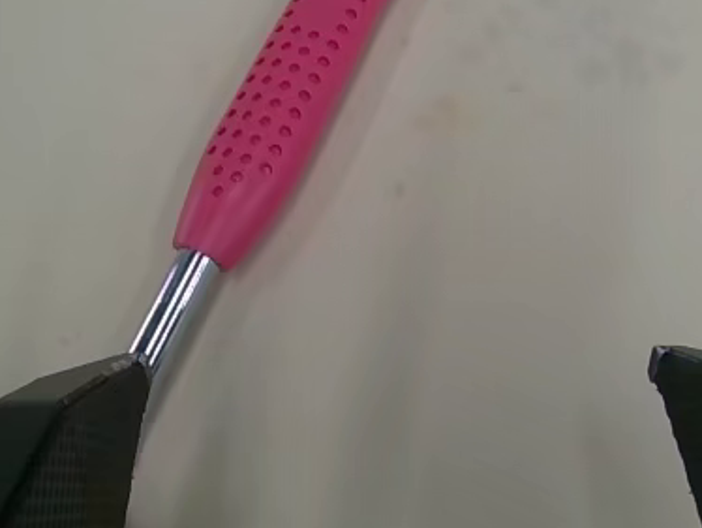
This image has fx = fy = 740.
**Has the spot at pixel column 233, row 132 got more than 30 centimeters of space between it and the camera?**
No.

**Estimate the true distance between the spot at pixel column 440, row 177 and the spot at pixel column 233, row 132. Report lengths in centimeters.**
Estimated: 4.4 centimeters.

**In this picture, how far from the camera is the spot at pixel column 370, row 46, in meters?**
Maybe 0.170 meters.

